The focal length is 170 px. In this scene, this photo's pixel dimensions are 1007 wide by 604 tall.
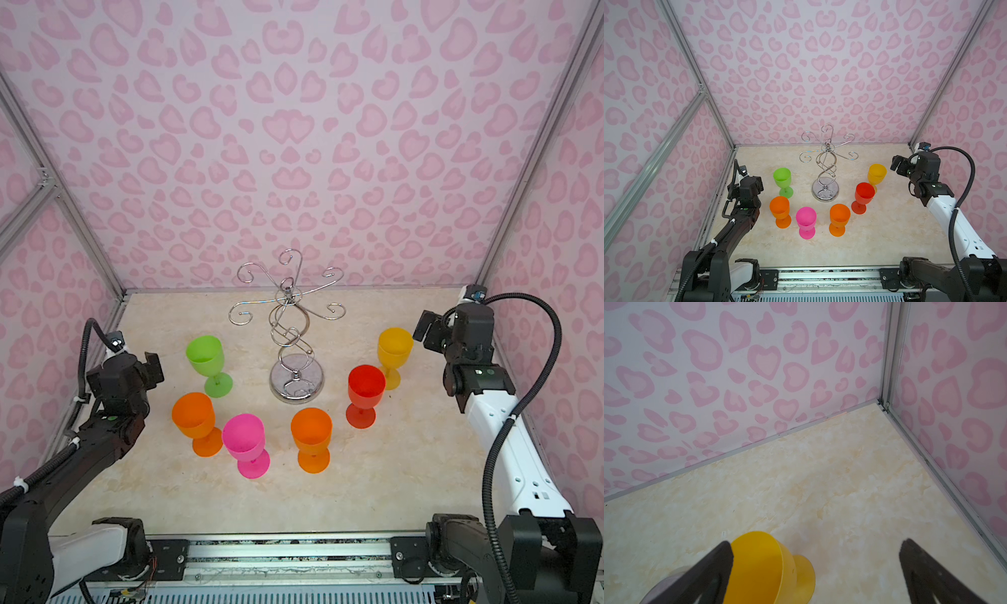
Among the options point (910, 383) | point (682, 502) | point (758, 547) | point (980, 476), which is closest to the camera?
point (758, 547)

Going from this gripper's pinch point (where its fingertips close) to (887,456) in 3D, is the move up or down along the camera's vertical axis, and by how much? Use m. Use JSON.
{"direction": "up", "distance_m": 0.043}

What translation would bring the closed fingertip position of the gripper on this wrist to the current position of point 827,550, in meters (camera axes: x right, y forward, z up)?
(0.038, 0.221, -0.121)

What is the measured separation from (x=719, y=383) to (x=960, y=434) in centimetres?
52.5

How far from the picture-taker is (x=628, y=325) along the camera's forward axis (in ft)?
1.036

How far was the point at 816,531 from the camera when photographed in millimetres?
339

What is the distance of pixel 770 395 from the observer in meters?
0.454

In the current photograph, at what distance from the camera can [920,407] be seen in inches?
15.67

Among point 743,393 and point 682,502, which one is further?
point 682,502

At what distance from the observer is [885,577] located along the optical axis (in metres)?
0.269

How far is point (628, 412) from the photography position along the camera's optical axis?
0.419 metres

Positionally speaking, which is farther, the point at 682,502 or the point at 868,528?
the point at 682,502

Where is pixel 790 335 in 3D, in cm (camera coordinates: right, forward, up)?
(-3.1, 36.4, 23.5)

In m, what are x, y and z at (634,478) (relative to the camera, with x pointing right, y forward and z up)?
(-0.537, 0.565, -0.077)

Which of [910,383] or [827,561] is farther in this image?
[910,383]

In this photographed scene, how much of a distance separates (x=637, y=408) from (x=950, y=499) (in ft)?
2.274

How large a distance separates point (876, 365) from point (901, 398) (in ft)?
0.371

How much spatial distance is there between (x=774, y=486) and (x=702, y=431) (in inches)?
10.22

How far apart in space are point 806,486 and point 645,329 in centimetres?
41.1

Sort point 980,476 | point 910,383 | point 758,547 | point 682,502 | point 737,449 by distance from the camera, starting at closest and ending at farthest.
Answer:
point 758,547 < point 980,476 < point 910,383 < point 682,502 < point 737,449

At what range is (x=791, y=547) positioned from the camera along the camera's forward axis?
336 millimetres

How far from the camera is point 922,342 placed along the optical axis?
335 mm

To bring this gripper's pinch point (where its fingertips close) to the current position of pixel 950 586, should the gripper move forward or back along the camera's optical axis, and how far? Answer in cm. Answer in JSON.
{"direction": "back", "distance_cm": 3.5}

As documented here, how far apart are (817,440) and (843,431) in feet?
0.243

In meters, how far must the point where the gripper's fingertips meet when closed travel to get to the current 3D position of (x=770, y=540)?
0.124

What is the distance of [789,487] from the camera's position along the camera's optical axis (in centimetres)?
41.1

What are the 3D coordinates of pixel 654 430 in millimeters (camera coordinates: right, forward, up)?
(-390, 463, 53)
